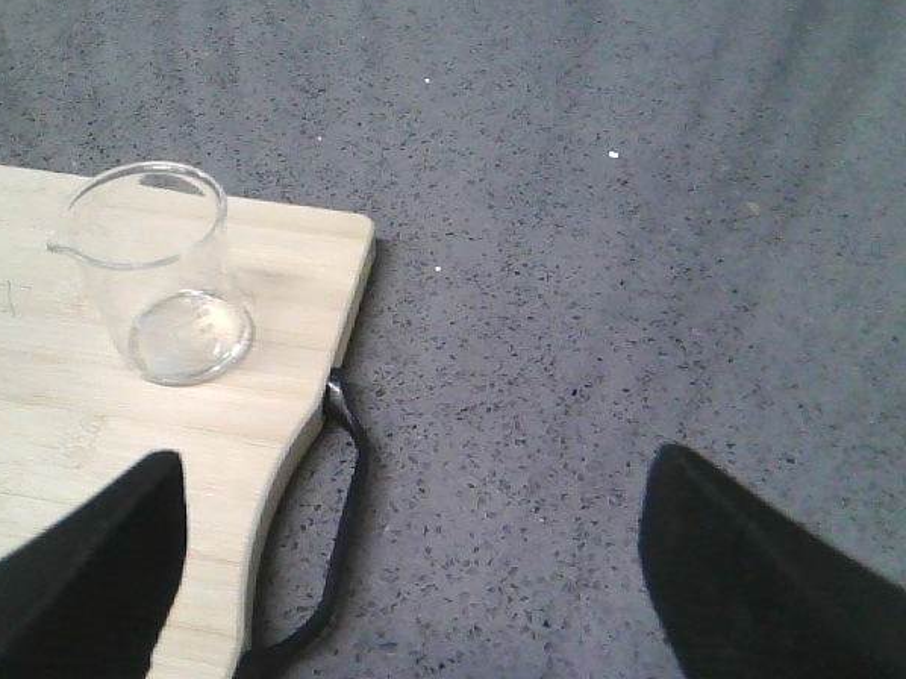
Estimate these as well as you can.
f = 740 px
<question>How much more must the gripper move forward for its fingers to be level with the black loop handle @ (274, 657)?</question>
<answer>approx. 0.055m</answer>
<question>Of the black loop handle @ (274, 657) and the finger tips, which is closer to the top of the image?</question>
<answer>the finger tips</answer>
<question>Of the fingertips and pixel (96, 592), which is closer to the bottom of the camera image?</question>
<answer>pixel (96, 592)</answer>
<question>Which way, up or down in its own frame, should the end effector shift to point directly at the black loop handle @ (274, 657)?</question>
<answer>down</answer>
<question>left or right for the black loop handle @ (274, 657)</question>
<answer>left</answer>
